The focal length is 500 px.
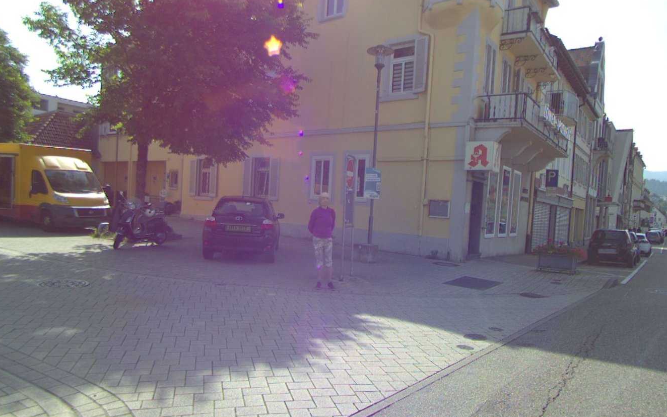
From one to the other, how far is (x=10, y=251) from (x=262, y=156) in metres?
13.8

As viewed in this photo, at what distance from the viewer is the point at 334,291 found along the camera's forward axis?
8.78 m

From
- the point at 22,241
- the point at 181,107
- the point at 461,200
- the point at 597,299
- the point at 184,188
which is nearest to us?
the point at 597,299

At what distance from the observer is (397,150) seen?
53.9ft

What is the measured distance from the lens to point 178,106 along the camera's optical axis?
43.4 ft

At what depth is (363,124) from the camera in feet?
56.5

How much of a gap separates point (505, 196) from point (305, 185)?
761 cm

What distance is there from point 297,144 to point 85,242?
28.5 ft

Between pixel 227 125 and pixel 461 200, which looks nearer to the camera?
pixel 227 125

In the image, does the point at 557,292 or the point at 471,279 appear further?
the point at 471,279

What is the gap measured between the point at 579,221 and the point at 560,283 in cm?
2948

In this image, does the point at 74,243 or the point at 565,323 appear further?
the point at 74,243

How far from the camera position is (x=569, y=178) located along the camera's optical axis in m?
32.8

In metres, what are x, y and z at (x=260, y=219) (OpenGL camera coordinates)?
(-1.72, -0.24, -11.53)

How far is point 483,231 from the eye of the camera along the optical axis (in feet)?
56.8

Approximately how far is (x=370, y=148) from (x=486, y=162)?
11.0 feet

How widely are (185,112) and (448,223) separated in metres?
8.38

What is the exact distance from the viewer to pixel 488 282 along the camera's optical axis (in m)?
11.2

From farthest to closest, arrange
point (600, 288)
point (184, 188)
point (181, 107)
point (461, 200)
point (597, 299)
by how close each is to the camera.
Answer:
point (184, 188) > point (461, 200) > point (181, 107) > point (600, 288) > point (597, 299)

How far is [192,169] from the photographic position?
2331cm

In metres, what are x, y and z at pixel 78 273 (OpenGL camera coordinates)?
(-4.66, -1.13, -8.85)

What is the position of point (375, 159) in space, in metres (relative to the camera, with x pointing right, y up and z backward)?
(1.39, 1.59, -16.97)

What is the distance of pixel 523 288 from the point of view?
35.8 ft
